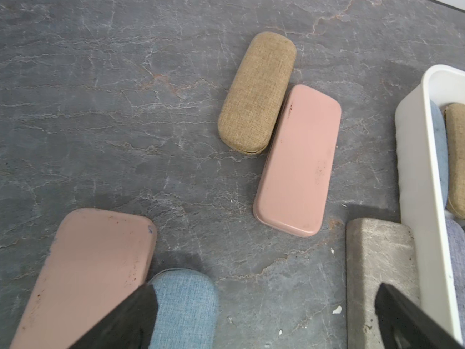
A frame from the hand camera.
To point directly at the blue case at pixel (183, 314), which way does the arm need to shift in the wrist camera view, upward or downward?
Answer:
Down.
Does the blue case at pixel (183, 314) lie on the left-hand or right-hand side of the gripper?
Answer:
Left.
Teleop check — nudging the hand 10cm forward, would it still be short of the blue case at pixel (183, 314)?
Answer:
No.
